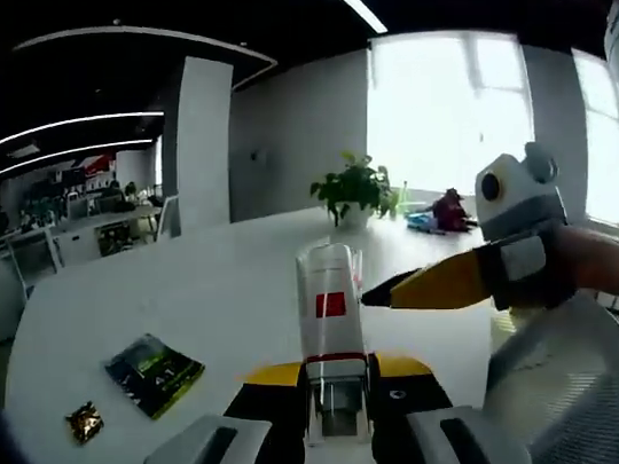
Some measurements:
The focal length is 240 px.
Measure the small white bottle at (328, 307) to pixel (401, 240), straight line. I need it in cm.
Around 87.5cm, point to point.
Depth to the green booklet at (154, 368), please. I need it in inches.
It's about 10.3in away.
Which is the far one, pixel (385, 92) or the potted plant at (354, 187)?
It's pixel (385, 92).
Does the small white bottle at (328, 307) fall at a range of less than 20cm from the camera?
yep
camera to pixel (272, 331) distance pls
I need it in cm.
That's 38.2cm.
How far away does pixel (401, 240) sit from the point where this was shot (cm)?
The camera is 91.2cm from pixel (401, 240).
